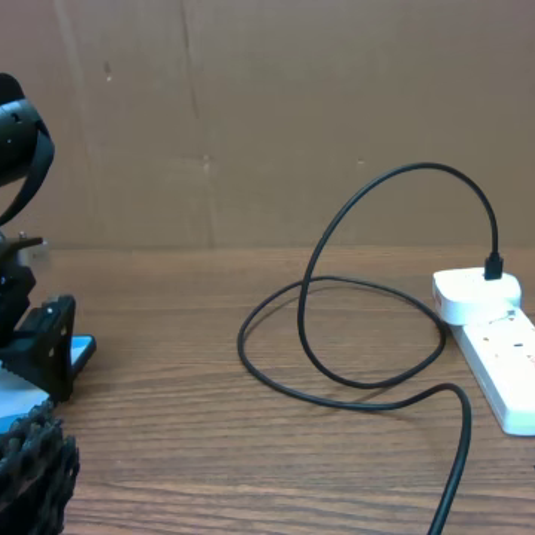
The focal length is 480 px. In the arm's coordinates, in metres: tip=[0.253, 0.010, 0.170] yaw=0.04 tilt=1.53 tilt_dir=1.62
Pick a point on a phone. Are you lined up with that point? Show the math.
Phone: pixel (3, 396)
Where the gripper would land, going straight down: below the image
Error right in the image ≈ -0.255 m
Error up in the image ≈ 0.216 m
Image right, in the arm's axes = (cos(yaw), sin(yaw)) = (cos(0.04), sin(0.04)) = (0.999, 0.040)
Image up, in the arm's axes = (-sin(yaw), cos(yaw)) = (-0.040, 0.999)
Move = error right · image right + error up · image up = -0.255 · (0.999, 0.040) + 0.216 · (-0.040, 0.999) = (-0.263, 0.206) m
New position = tip + move = (0.253, 0.010) + (-0.263, 0.206) = (-0.010, 0.216) m
Length of the move = √((-0.263)² + 0.206²) = 0.334 m
Lined up (within 0.02 m)? 0.334 ≥ 0.02, so no
